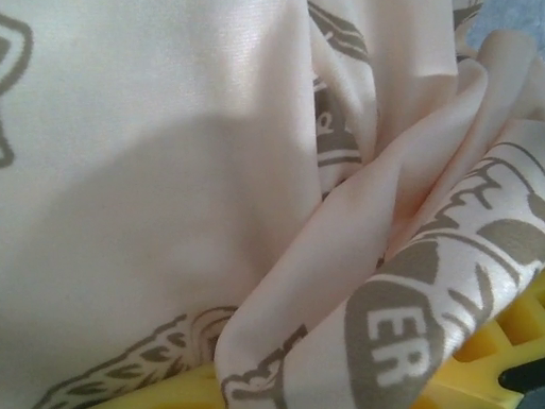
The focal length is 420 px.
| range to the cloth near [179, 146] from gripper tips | 5.5 centimeters |
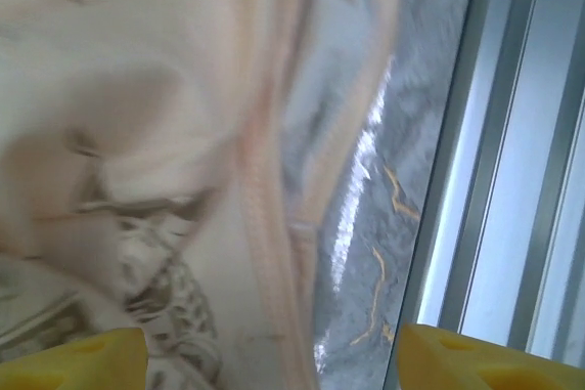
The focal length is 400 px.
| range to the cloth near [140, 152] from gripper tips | 6.4 centimeters |
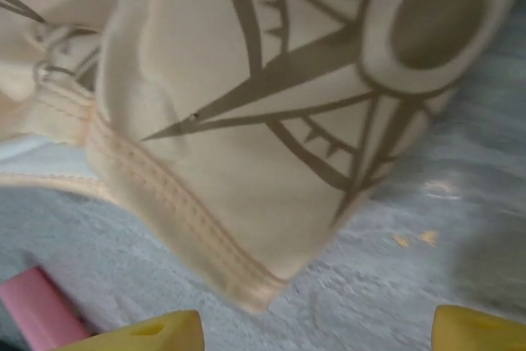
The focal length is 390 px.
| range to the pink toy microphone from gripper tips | 20.1 centimeters |
